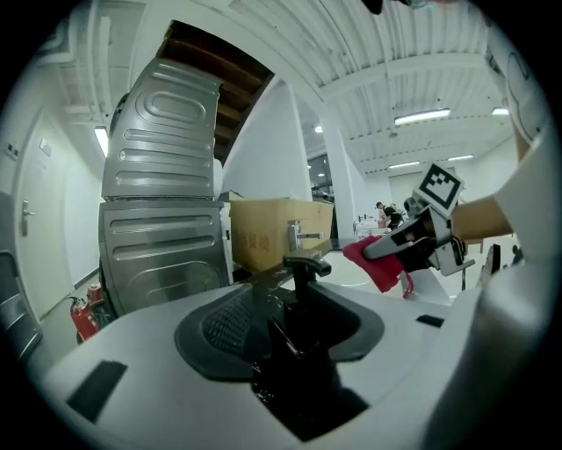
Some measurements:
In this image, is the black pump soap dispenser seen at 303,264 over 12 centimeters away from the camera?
No
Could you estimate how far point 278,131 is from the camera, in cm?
Roughly 130.3 centimeters
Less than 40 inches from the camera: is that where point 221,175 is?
Yes
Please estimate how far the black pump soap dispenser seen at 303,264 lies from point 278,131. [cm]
Roughly 158.4 centimeters
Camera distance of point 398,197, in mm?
Roughly 4116 millimeters
